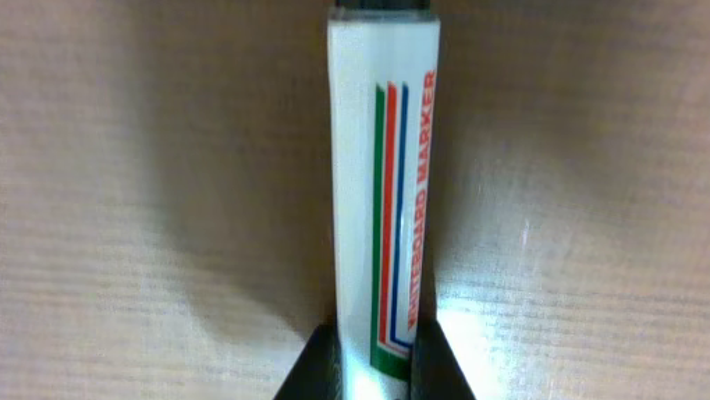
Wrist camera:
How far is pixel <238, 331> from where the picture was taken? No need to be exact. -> Around 10 cm
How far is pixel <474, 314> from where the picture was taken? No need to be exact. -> Around 9 cm
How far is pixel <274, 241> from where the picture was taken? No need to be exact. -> Around 9 cm
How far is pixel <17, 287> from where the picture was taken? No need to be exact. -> Around 9 cm
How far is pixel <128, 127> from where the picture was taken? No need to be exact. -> Around 8 cm
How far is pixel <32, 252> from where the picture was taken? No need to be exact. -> Around 9 cm
